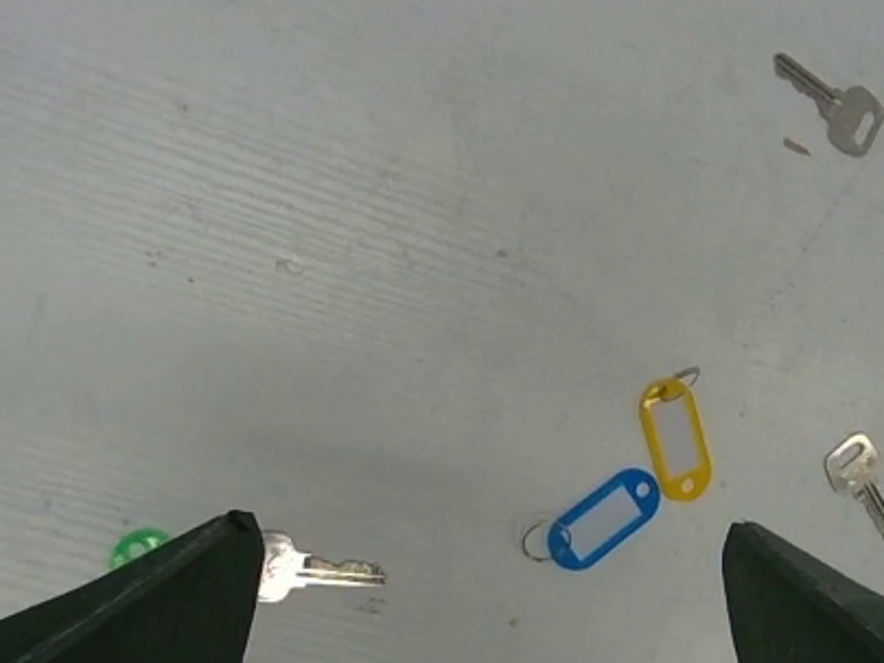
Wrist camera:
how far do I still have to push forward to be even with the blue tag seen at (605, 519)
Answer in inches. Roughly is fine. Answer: Looks like 4 in.
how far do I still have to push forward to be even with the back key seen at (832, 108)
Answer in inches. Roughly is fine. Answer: Looks like 9 in.
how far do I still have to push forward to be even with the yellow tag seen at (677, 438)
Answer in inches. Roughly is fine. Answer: Looks like 5 in.
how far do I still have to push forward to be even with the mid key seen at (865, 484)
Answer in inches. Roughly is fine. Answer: Looks like 5 in.
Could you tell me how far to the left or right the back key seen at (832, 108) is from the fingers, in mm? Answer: 123 mm to the right.
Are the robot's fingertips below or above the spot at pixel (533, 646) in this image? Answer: The robot's fingertips appear above the spot at pixel (533, 646) in the image.
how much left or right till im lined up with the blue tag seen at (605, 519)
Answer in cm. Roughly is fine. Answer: It comes to 4 cm to the right.
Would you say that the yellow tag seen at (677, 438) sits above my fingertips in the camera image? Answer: Yes.
